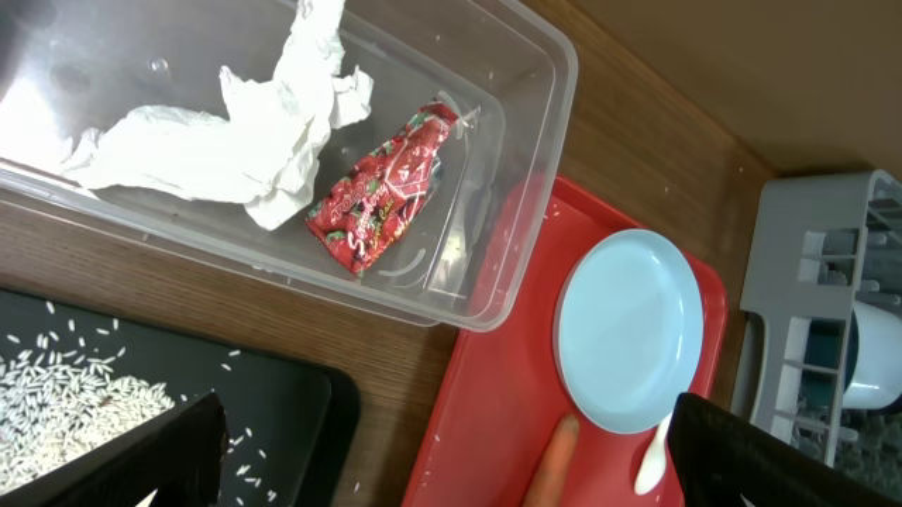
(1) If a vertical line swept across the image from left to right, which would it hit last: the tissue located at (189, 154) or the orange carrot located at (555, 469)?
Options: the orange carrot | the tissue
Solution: the orange carrot
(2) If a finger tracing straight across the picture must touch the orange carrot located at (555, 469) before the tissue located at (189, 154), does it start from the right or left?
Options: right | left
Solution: right
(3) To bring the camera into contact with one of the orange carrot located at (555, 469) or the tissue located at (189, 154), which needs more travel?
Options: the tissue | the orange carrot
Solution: the orange carrot
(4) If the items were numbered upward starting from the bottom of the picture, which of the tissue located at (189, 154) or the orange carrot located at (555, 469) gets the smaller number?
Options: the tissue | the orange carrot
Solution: the orange carrot
